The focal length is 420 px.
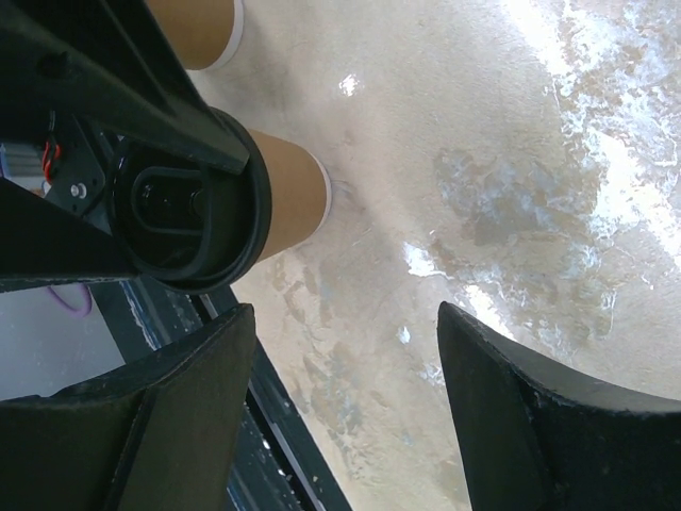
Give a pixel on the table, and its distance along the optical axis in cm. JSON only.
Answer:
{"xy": [511, 213], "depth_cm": 21.9}

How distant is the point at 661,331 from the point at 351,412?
0.609 ft

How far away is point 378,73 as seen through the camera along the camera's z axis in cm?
24.0

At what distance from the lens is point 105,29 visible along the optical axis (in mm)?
125

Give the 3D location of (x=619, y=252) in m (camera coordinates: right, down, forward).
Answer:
(0.130, -0.004, 0.199)

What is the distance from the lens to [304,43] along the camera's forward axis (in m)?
0.258

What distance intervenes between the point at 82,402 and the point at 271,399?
0.913ft

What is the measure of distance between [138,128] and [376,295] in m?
0.170

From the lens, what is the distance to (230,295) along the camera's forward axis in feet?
1.057

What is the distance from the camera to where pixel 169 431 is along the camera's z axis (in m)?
0.079

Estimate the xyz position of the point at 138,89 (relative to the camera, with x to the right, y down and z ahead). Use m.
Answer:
(-0.066, -0.054, 0.131)

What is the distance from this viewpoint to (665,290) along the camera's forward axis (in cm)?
19.3

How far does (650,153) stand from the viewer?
18.8 centimetres

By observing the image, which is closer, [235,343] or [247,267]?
[235,343]

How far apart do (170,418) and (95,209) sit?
1.175 ft

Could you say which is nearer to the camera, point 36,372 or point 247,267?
point 247,267

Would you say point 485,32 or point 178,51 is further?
point 178,51

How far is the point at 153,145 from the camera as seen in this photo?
13.6 centimetres
